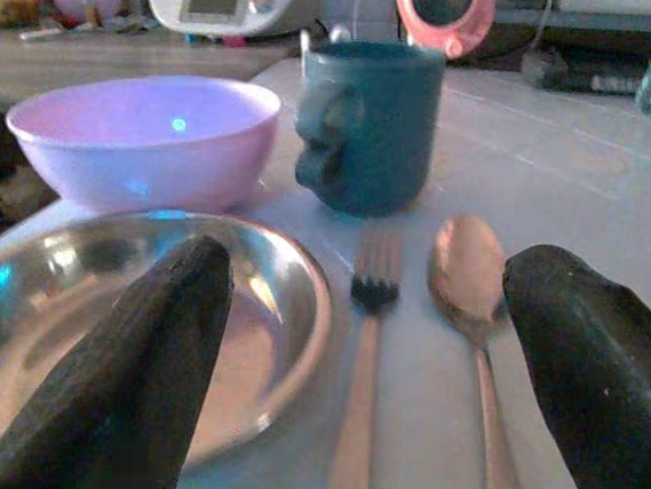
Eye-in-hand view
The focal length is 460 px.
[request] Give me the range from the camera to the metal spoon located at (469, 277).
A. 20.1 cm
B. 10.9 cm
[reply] A
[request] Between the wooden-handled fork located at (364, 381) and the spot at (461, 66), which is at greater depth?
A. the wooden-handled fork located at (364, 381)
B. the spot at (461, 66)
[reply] B
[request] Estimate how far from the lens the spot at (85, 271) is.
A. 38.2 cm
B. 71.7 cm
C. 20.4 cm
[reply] C
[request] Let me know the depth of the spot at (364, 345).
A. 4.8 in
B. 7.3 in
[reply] B
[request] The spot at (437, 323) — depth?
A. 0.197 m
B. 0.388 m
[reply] A
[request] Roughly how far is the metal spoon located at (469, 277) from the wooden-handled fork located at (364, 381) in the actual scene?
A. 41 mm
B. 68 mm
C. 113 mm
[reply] B
